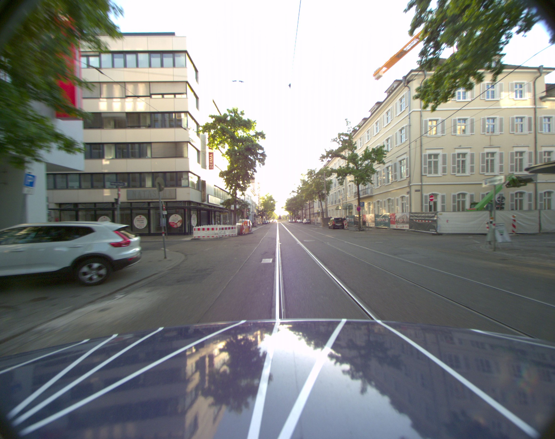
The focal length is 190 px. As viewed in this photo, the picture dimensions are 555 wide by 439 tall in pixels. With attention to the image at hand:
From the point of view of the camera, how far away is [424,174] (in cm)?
1974

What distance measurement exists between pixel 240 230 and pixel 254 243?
8614 millimetres

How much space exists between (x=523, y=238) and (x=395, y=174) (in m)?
11.8

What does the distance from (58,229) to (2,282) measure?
4.61ft

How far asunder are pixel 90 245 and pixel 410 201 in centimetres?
2456

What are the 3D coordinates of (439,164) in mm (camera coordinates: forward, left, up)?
(19971, -16503, 5793)

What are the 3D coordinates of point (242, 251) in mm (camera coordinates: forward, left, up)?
(10765, 1989, -1620)

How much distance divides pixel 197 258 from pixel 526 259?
43.7 feet

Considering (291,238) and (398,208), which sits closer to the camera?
(291,238)

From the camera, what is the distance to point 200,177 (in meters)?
22.8

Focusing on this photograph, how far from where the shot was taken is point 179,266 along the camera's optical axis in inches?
308

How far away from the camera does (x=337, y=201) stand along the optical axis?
45.6 m

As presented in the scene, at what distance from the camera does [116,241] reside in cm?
545

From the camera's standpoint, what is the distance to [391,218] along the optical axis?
23105mm

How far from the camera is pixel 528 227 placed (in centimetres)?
1506

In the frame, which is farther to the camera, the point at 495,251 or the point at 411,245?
the point at 411,245

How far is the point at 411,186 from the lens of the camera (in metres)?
20.3

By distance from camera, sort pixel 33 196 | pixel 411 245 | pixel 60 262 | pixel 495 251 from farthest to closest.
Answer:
1. pixel 411 245
2. pixel 495 251
3. pixel 33 196
4. pixel 60 262

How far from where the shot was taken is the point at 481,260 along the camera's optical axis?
7.47 metres

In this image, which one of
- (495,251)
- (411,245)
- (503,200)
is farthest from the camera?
(503,200)

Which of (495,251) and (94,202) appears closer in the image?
(495,251)

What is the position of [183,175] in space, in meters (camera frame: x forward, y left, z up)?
(20.47, 10.00, 4.88)

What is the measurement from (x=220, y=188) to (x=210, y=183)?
15.3 feet
